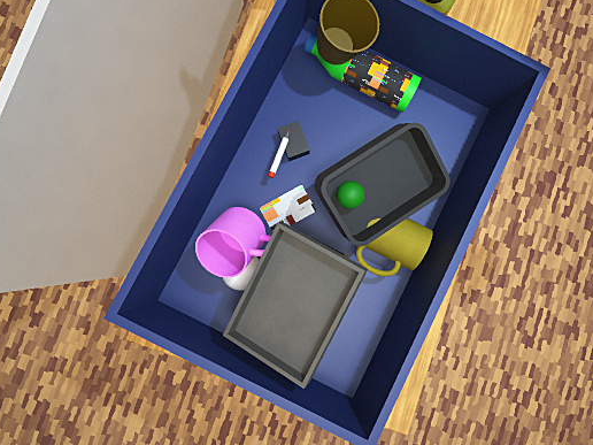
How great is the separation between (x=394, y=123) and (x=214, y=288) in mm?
435

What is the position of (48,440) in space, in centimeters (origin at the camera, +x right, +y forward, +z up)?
(-81.5, 149.4, -72.0)

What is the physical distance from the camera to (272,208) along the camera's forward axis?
768mm

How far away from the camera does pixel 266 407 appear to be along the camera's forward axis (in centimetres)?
149.4

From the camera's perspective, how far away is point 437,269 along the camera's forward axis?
25.00 inches

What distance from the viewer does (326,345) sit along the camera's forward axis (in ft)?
1.892

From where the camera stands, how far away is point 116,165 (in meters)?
1.083

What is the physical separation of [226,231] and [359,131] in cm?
32.0

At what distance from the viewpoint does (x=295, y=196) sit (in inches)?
30.30

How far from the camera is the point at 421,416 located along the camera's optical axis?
4.877ft

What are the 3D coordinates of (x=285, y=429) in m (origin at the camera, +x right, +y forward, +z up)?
(-0.035, 1.488, -0.701)

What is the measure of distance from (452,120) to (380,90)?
6.10 inches

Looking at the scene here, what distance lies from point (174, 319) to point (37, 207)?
1.222 feet

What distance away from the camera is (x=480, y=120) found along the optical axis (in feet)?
2.549

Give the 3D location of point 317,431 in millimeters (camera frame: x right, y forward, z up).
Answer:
(74, 1487, -711)

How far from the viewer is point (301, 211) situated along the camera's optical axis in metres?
0.768

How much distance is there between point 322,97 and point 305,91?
3.3cm

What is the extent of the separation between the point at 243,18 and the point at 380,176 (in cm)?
117.7
